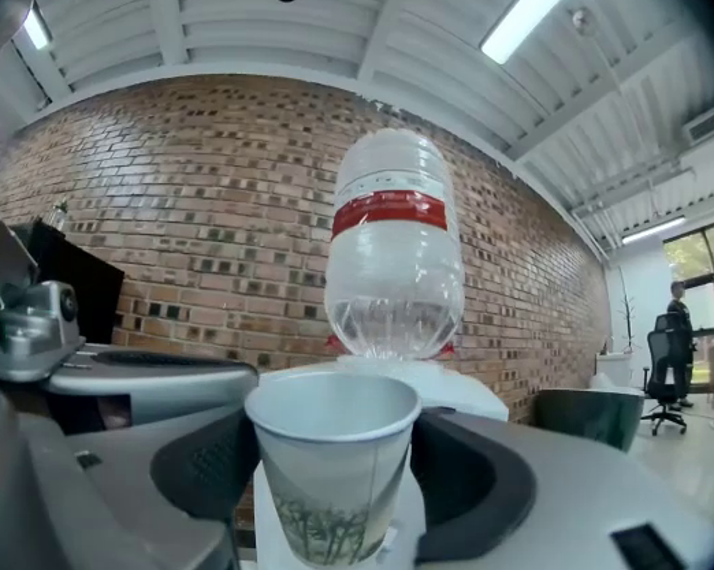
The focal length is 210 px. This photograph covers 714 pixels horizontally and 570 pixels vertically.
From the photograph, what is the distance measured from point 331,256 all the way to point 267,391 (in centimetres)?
28.2

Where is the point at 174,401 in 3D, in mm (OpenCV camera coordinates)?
(-83, 52, 64)

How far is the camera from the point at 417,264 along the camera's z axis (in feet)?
0.885

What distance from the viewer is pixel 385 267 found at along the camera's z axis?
27.3 cm

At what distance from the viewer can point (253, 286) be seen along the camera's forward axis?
0.649 metres

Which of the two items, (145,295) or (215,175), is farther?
(215,175)

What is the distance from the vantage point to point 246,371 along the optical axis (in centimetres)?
10.7

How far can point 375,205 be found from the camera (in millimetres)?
300

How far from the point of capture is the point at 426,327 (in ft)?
0.892

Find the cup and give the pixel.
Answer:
[334, 487]

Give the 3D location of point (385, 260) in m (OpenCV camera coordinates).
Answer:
(0.038, -0.033, 0.276)

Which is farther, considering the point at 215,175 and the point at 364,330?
the point at 215,175

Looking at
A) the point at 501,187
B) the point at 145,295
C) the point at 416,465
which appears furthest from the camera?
the point at 501,187

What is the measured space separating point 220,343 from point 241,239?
37.4 centimetres

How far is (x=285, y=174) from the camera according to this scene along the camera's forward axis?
798 mm

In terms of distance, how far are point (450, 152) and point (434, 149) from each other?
123.8cm

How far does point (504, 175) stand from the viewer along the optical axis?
151.0cm

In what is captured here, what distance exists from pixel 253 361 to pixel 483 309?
3.568 ft
